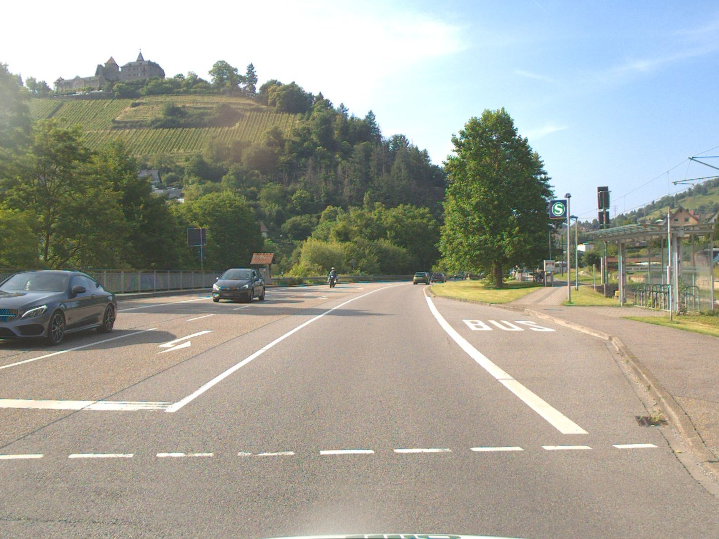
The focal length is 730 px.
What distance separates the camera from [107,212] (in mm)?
42509

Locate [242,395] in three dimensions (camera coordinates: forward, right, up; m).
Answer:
(8.90, -1.43, -1.47)

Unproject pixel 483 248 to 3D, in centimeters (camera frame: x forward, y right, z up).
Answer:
(6068, 1037, 168)

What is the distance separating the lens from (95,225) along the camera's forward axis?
43.3 metres

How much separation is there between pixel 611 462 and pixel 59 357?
32.2 feet

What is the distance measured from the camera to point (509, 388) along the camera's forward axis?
381 inches

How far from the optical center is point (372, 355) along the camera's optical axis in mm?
13383

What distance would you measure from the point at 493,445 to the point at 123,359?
25.7 feet

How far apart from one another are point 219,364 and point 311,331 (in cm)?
689

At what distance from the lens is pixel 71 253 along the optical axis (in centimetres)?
4897

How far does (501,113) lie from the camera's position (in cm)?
6506

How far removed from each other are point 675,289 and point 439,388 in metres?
16.8

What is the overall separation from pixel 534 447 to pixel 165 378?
18.7 feet

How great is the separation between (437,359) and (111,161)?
1945 inches

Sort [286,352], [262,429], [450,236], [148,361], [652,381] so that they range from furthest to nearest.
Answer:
[450,236] → [286,352] → [148,361] → [652,381] → [262,429]

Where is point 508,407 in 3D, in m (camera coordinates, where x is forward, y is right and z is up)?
(8.45, 1.73, -1.53)

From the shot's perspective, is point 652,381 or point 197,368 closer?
point 652,381

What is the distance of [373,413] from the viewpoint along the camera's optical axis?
25.8 ft

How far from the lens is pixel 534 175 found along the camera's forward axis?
72130 mm

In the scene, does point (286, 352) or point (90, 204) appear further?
point (90, 204)

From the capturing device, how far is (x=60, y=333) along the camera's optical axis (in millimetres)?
14385

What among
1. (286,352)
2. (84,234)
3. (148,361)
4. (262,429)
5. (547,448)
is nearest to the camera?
(547,448)

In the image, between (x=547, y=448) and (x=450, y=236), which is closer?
(x=547, y=448)
